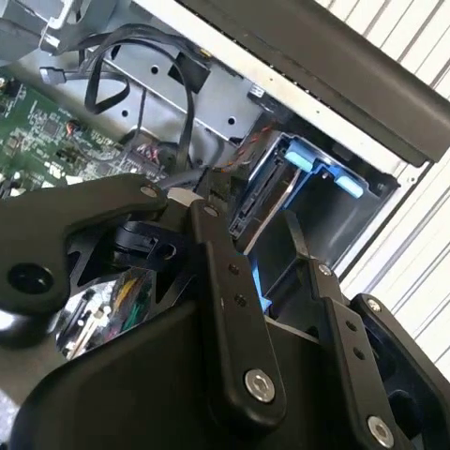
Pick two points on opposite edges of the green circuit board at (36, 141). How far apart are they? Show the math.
Physical size: about 7.8 cm
Opposite edges: (15, 178), (58, 106)
Apparent size = sqrt((58 - 15)^2 + (178 - 106)^2) = 84 px
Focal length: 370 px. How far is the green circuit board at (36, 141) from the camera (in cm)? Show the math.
Distance from the camera = focal length * physical size / apparent size = 370 * 7.8 / 84 = 34.4 cm
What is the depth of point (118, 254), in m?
0.101
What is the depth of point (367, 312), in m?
0.111
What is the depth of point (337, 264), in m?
0.211
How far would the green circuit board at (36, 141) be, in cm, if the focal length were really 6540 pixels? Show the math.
Distance from the camera = focal length * physical size / apparent size = 6540 * 7.8 / 84 = 607.3 cm
